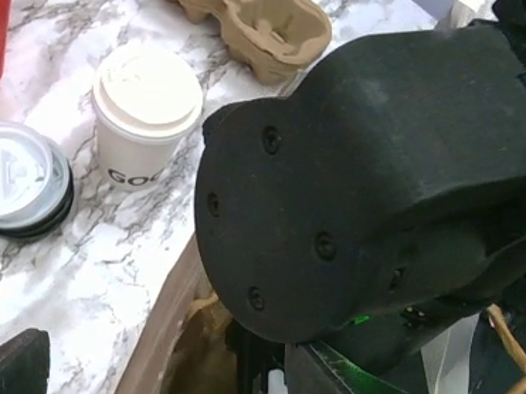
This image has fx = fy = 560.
Moving forward 20 inches along where it's aimed, does the hand stay short of the white lid located at column 148, row 92? -> No.
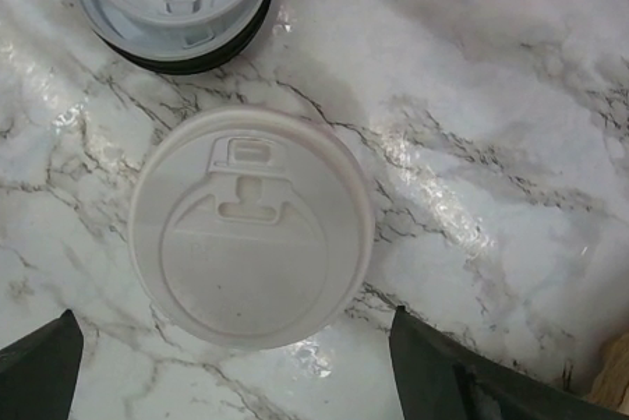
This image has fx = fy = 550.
Moving forward 0.8 inches along where it's aimed, does the hand stay short of the lid located at column 250, row 222? -> Yes.
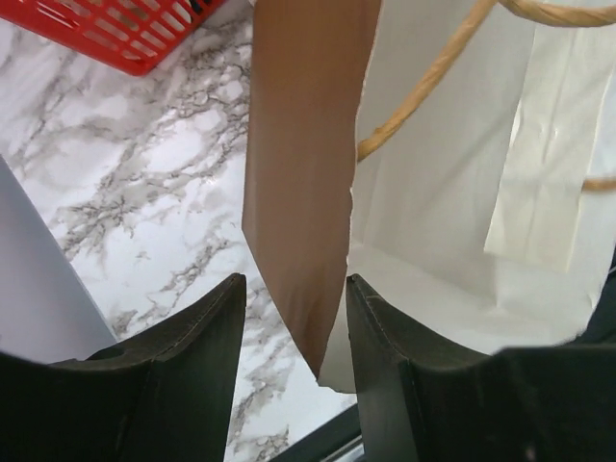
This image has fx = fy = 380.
Moving forward 22 inches along where it's aimed, does the hand stay short of the red basket located at column 129, row 36? -> No.
